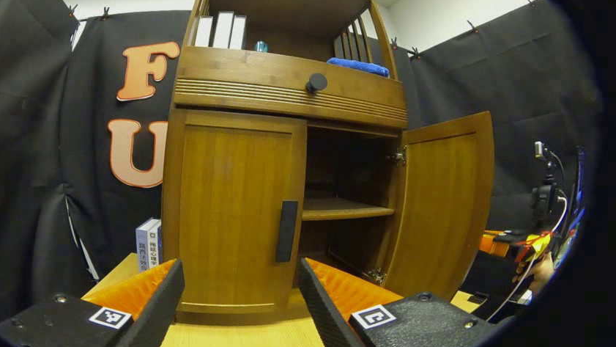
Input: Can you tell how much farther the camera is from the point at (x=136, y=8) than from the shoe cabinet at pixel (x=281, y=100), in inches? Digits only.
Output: 9.6
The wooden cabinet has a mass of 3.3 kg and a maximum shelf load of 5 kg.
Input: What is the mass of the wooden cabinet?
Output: 3.3 kg
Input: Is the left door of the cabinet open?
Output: No, the left door of the cabinet is closed.
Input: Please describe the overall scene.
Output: A brown wooden cabinet stands on a pale wooden surface, with its left door closed and its right door open. Black fabric hangs behind it, with large orange letters on the left, and white and blue items rest on the upper shelf. Two dark gripper fingers with orange parts and printed square markers extend into the lower part of the view.
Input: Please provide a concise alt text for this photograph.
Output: A wooden cabinet with its right door open stands before black curtains, viewed from between two gripper fingers.
